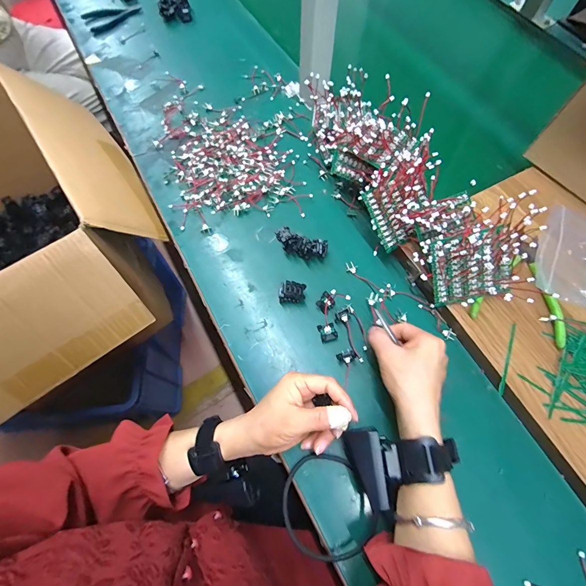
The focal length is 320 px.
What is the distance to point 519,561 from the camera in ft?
1.058

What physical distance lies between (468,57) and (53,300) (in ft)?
3.359

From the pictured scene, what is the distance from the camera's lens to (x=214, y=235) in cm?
46.5

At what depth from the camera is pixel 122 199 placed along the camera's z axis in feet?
2.373

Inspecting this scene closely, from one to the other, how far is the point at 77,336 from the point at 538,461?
2.020 feet

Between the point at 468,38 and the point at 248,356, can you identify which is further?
the point at 468,38

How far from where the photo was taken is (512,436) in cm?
35.4

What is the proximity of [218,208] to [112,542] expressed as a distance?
39.1 cm

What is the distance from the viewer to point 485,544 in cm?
32.6

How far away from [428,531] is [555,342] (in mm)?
263

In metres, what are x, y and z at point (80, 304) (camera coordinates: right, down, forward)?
(-0.314, 0.017, 0.477)

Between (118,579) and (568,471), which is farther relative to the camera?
(568,471)

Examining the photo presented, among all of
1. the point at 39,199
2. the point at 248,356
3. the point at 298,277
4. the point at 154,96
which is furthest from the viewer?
the point at 39,199

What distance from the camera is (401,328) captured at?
1.216 feet

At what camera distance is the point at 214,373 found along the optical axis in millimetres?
1116

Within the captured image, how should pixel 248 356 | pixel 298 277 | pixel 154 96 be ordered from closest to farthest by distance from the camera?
pixel 248 356 → pixel 298 277 → pixel 154 96

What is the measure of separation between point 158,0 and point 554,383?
37.11 inches

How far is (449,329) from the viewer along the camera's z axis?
1.333ft

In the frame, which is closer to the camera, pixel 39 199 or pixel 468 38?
pixel 468 38

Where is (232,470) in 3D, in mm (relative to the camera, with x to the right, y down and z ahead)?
(-65, 191, 349)

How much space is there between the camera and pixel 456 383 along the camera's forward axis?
0.390m

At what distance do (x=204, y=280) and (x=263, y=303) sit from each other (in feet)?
0.290

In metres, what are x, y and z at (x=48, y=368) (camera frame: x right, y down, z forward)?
(-0.362, 0.112, 0.479)
